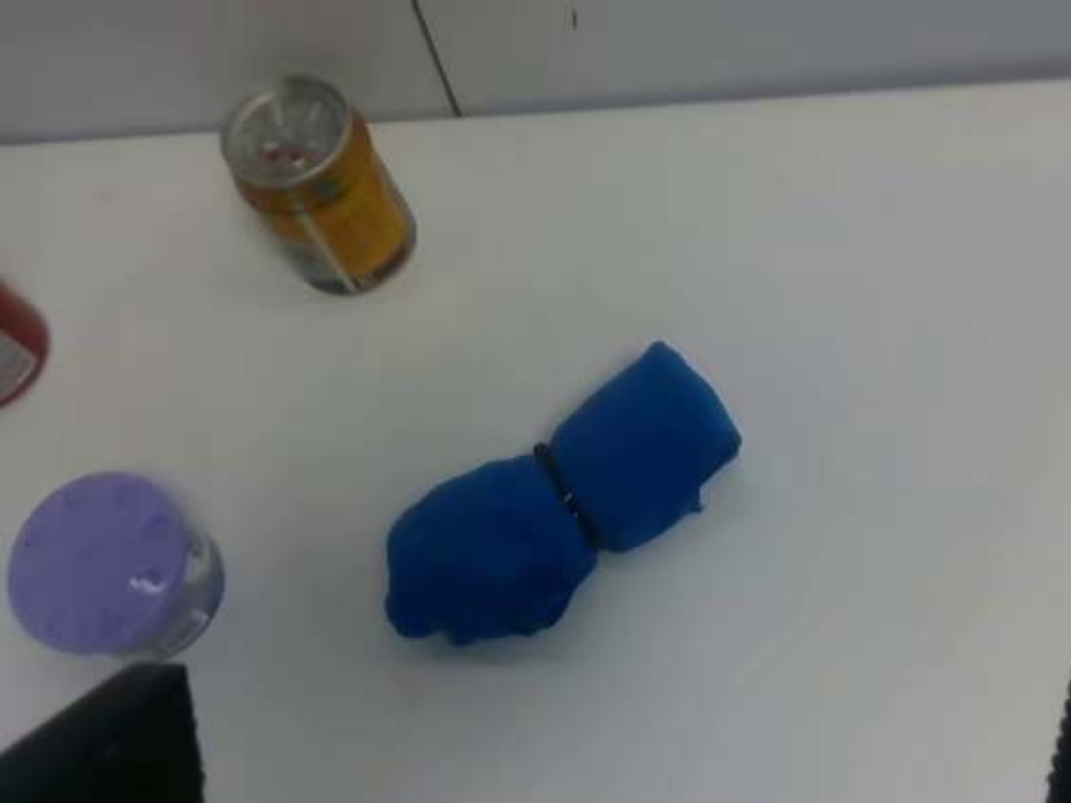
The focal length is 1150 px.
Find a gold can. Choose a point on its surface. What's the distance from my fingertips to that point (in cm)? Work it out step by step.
Where the fingertips would meet: at (635, 744), depth ≈ 12.0 cm
Gold can: at (318, 185), depth ≈ 49.6 cm
Forward = object depth - fingertip depth = 49.6 - 12.0 = 37.6 cm
Right of the fingertips ≈ -12.8 cm
Down from the fingertips ≈ -14.6 cm
Distance = √(forward² + right² + down²) = √(37.6² + (-12.8)² + (-14.6)²) = 42.3 cm
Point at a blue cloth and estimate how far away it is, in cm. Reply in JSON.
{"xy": [564, 494], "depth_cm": 47.0}
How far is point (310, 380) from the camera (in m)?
0.561
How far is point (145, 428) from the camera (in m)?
0.565
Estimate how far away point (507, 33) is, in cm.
55.8
